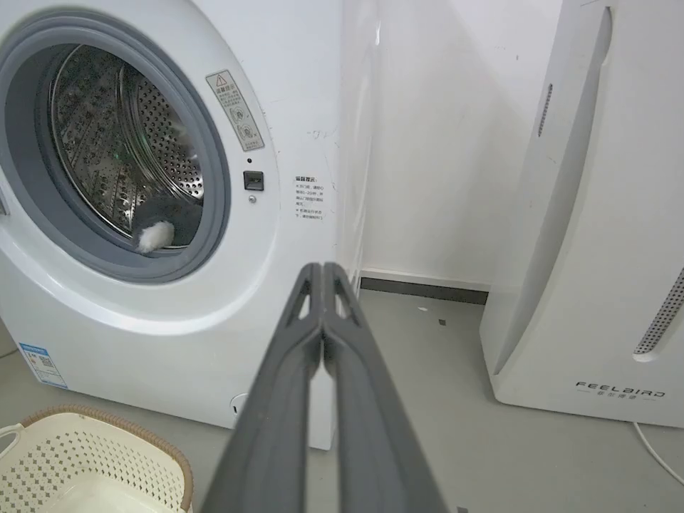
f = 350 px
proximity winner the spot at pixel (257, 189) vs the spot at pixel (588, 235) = the spot at pixel (257, 189)
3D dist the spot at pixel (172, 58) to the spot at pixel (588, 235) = 55.8 cm
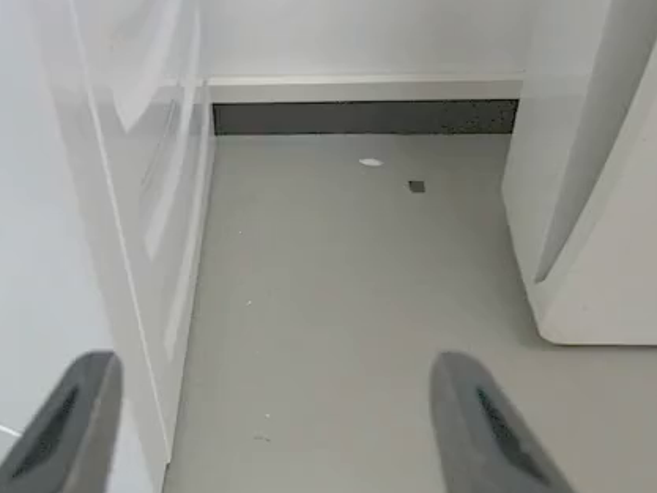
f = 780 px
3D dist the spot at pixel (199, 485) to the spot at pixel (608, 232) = 35.1 cm
